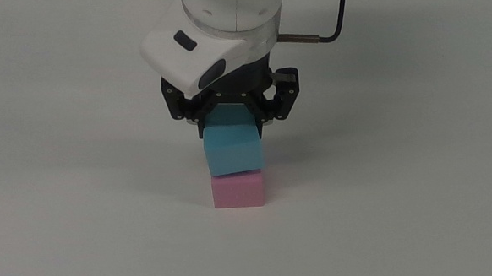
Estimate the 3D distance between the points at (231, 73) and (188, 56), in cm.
6.6
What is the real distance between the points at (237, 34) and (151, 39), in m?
0.075
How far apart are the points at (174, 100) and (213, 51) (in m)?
0.146
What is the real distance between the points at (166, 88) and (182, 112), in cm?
4.5
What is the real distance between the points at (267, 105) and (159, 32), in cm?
19.0
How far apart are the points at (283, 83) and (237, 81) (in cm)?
7.6
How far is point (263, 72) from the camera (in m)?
0.726
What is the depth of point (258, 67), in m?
0.709
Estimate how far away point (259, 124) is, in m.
0.830
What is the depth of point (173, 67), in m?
0.640
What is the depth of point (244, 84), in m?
0.719
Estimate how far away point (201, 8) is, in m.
0.623
